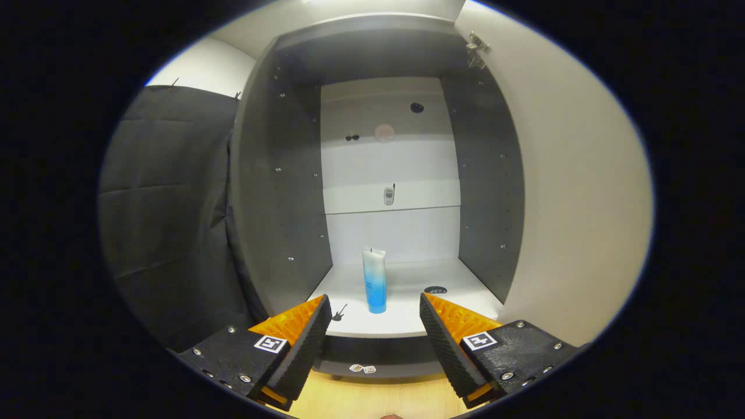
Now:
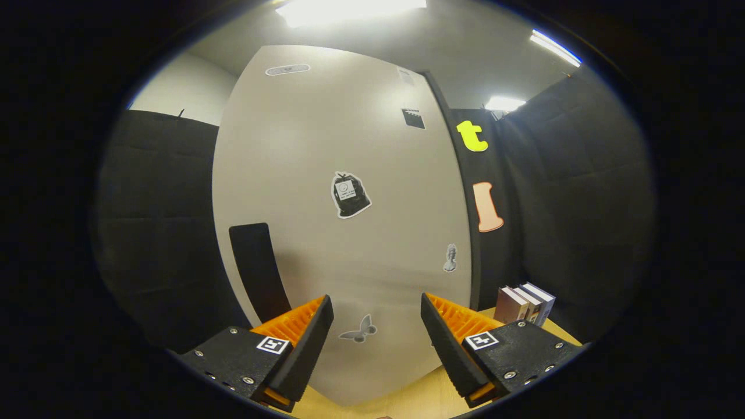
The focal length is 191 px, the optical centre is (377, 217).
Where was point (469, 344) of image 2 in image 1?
on the gripper
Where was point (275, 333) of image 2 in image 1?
on the gripper
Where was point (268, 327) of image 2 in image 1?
on the gripper
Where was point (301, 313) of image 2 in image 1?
on the gripper
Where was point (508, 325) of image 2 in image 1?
on the gripper
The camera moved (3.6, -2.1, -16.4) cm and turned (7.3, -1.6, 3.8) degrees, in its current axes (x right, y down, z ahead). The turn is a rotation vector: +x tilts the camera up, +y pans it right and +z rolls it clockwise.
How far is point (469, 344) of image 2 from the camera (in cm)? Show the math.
In image 1: it moves with the camera, so can't triangulate
Estimated depth: about 6.2 cm
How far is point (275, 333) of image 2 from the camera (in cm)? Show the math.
In image 1: it moves with the camera, so can't triangulate
Estimated depth: about 7.8 cm
